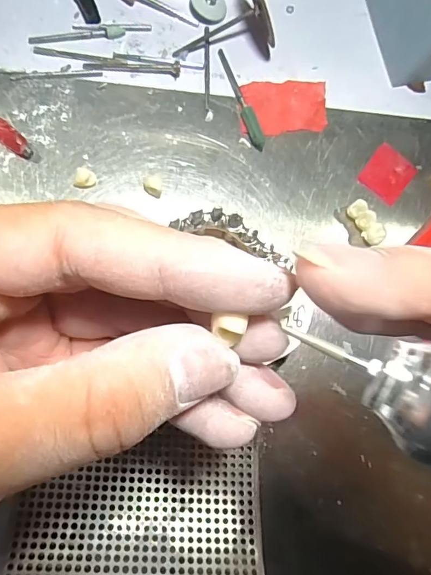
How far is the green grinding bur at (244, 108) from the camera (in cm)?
21.2
